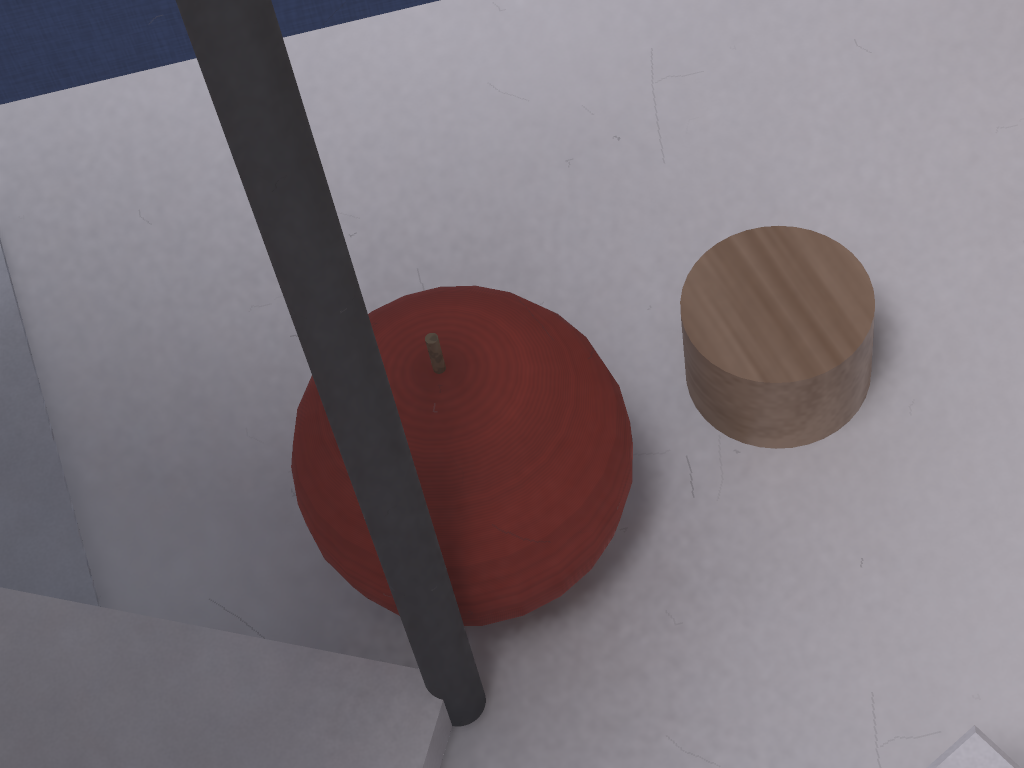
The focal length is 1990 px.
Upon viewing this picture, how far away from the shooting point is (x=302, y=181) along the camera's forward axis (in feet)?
0.86

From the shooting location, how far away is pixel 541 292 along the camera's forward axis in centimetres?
46.6

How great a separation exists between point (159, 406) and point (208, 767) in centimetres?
10.1

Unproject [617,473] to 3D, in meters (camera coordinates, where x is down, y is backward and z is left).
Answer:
(0.018, -0.391, -0.021)

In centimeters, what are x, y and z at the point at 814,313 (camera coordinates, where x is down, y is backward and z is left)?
(-1.5, -42.2, -6.4)

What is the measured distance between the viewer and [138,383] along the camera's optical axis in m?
0.47

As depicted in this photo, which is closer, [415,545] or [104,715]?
[415,545]

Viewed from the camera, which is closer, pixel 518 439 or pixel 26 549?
pixel 518 439

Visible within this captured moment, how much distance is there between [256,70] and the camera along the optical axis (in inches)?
9.58

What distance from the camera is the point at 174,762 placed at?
1.294 feet

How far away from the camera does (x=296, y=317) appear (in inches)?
11.33

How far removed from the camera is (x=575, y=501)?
14.98 inches

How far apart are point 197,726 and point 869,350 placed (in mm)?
162

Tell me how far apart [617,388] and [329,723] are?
3.48 inches

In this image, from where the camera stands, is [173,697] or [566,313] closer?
[173,697]

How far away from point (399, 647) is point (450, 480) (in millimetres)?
62

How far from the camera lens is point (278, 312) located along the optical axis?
1.550ft
